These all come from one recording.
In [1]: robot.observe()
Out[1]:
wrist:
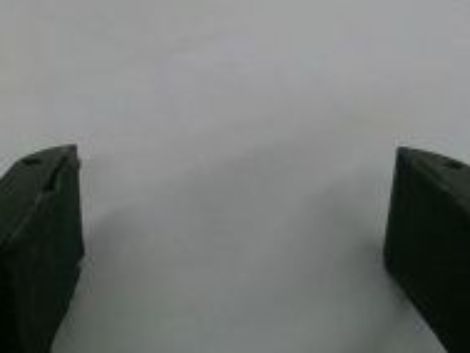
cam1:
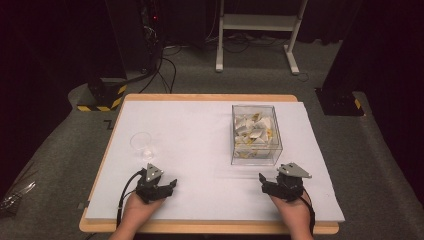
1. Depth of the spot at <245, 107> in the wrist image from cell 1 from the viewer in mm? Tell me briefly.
I'd estimate 139 millimeters.
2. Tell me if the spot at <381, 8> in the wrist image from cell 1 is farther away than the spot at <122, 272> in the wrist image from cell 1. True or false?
True
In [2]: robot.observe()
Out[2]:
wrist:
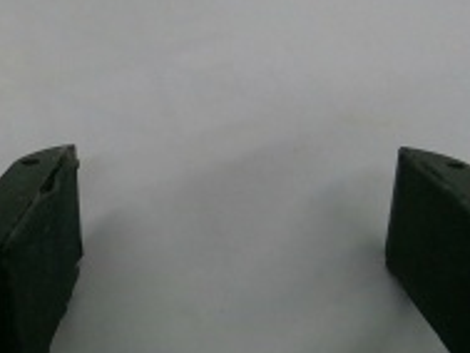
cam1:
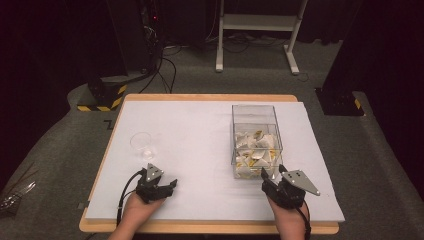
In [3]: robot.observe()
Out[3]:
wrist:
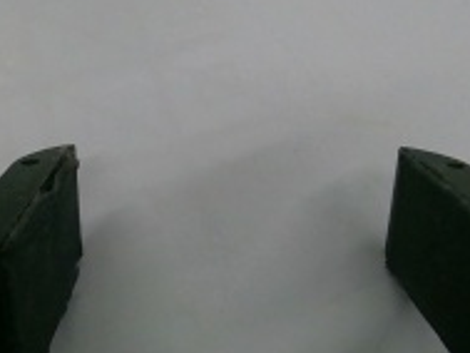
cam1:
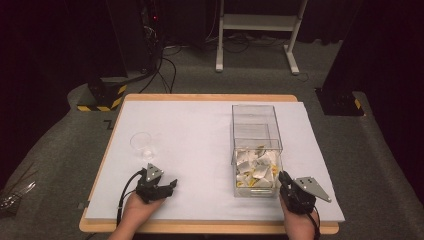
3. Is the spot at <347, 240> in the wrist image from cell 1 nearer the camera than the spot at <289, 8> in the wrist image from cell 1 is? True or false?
True
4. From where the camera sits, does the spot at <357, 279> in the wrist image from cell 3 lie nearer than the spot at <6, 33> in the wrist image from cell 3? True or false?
True
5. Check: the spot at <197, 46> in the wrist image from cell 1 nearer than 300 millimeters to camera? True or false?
True
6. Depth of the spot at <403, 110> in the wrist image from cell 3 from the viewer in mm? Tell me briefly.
Around 142 millimeters.
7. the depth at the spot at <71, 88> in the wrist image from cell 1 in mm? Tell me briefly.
138 millimeters, roughly.
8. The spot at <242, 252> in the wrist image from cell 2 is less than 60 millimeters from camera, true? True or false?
False
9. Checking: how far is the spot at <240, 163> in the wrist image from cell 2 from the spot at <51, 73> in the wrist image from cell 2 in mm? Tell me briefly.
roughly 56 millimeters
